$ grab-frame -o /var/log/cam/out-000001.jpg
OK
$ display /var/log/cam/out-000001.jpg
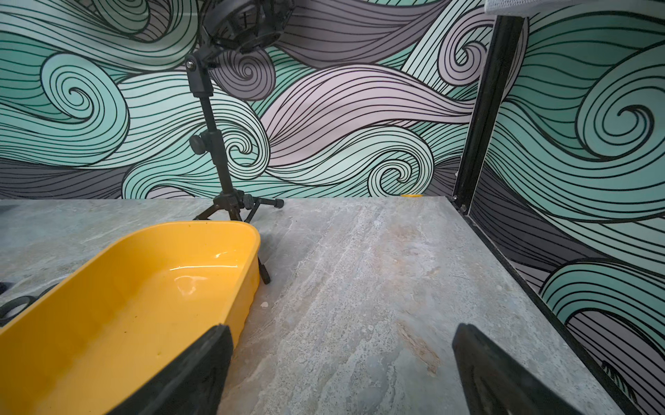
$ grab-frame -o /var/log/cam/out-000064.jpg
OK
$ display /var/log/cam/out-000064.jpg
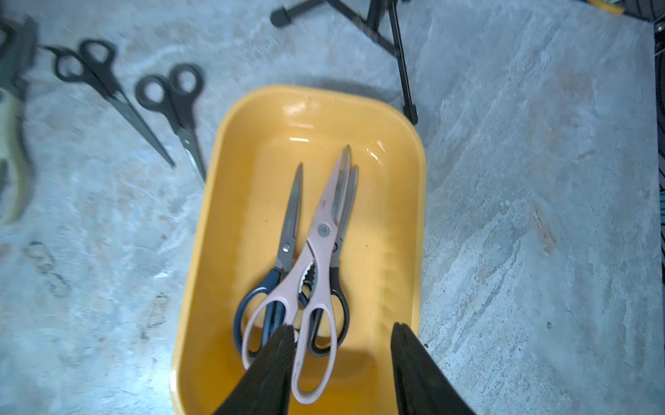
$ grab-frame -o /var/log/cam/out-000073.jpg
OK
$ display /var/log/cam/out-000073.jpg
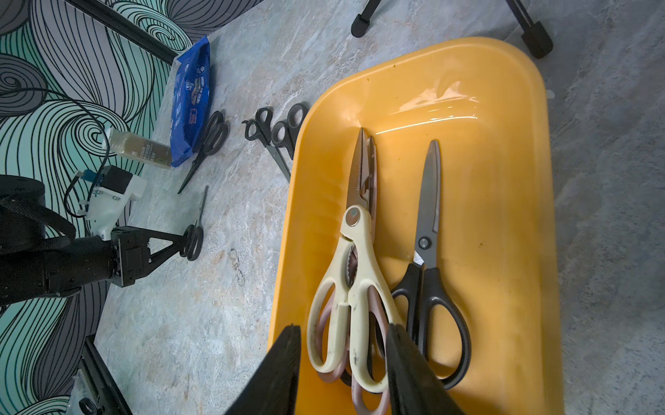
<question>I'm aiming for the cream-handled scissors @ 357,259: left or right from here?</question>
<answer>Right.</answer>
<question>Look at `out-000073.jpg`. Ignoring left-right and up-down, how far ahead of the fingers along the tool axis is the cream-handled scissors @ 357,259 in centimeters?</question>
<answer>8.6 cm.</answer>
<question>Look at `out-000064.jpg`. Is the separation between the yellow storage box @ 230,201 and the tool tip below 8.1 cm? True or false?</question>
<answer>False.</answer>
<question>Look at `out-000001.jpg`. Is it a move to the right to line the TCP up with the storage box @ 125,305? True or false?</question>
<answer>False.</answer>
